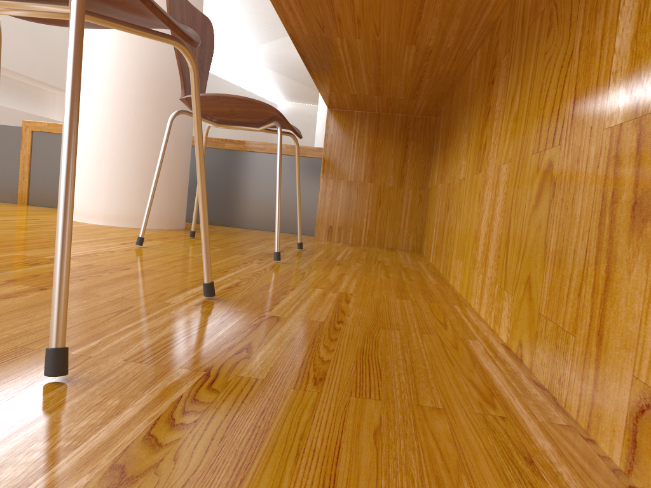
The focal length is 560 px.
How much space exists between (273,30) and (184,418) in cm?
829

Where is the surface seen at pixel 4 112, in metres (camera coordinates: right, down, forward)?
(-2.24, -0.92, 3.93)

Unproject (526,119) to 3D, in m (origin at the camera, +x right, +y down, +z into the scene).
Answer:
(0.28, -0.17, 0.78)

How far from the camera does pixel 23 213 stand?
2212mm

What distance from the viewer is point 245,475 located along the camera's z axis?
0.33 m

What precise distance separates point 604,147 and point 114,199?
1.83 metres

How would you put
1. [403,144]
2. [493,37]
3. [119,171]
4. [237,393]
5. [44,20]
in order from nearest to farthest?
[237,393], [44,20], [493,37], [119,171], [403,144]

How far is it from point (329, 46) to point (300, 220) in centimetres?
58

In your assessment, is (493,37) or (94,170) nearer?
(493,37)

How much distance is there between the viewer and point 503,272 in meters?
0.81

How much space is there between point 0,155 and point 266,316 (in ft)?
8.37

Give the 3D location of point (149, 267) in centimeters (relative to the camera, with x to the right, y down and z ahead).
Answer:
(-35, 5, 112)

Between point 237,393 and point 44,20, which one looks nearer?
point 237,393

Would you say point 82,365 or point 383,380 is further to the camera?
point 383,380

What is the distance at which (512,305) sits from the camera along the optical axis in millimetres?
742

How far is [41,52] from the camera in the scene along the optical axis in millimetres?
4266

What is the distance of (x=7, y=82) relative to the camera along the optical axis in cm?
425

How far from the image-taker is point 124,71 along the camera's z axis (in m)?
1.98

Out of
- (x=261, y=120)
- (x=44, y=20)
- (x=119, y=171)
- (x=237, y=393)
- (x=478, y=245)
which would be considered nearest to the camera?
(x=237, y=393)

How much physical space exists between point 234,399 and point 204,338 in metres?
0.19

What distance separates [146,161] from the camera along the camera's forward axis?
80.0 inches

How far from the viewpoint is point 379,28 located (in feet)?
4.03

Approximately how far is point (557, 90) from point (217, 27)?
809 centimetres
